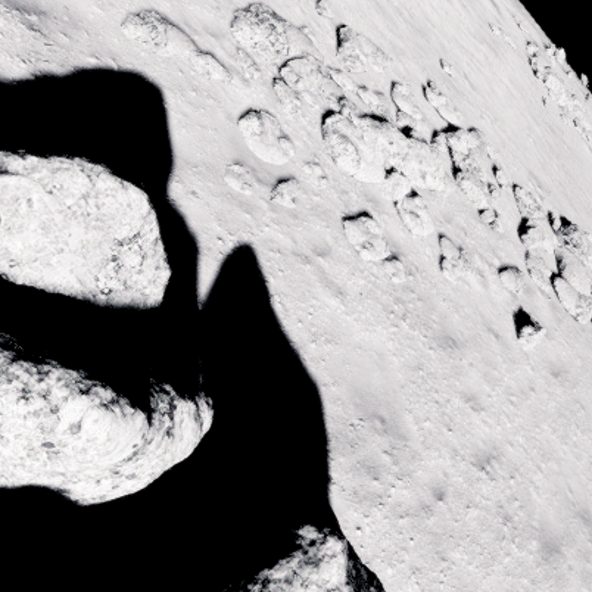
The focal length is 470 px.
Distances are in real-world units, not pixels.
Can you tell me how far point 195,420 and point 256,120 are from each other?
5654 millimetres

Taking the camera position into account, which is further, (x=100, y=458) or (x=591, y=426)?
(x=591, y=426)

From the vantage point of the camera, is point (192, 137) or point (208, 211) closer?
point (208, 211)

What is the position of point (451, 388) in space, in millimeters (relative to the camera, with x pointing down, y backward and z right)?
(1660, -8074, 2816)

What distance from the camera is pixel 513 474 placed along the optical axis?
26.4 feet

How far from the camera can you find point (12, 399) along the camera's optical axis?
245 centimetres

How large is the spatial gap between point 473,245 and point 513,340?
7.93 feet

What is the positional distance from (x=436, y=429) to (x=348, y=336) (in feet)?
7.14

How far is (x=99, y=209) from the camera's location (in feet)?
10.6

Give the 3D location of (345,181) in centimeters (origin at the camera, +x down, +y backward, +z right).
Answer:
(-209, -881, 97)

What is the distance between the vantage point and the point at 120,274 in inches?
137

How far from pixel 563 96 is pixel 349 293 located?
739 inches

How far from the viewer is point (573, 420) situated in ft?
33.5

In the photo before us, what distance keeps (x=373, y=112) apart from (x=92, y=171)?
8482 millimetres

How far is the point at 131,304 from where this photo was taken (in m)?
3.67

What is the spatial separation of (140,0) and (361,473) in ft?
25.2

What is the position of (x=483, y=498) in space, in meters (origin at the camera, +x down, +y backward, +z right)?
(3.37, -7.30, 3.14)

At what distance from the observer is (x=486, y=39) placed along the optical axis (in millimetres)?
17637

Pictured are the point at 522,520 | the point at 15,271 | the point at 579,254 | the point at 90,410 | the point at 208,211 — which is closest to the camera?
the point at 90,410

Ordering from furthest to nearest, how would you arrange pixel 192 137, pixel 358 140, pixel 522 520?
pixel 358 140
pixel 522 520
pixel 192 137

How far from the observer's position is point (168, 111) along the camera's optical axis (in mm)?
7063

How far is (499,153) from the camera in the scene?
13.9 metres

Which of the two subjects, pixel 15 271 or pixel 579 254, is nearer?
pixel 15 271
